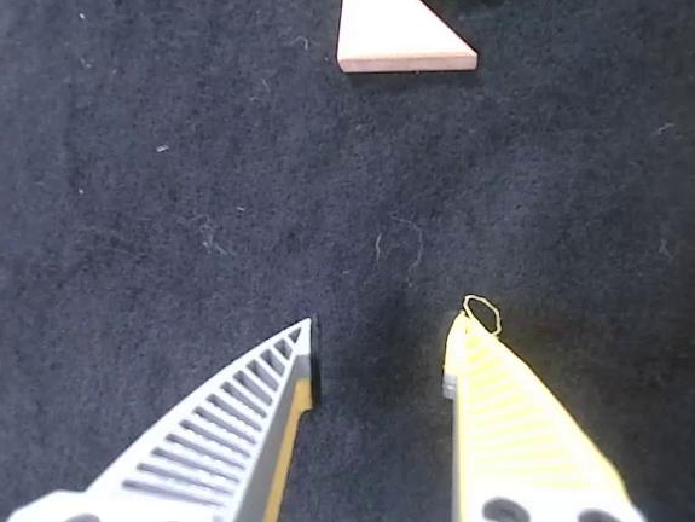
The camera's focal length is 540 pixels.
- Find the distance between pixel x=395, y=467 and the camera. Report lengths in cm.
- 13.1 cm.
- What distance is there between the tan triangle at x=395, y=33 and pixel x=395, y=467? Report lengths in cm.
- 10.7 cm.
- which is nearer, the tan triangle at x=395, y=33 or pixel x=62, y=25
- The tan triangle at x=395, y=33.
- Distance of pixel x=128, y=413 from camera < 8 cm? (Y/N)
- N.
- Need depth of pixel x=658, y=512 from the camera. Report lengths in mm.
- 119 mm.
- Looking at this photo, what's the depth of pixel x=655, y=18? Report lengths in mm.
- 132 mm.
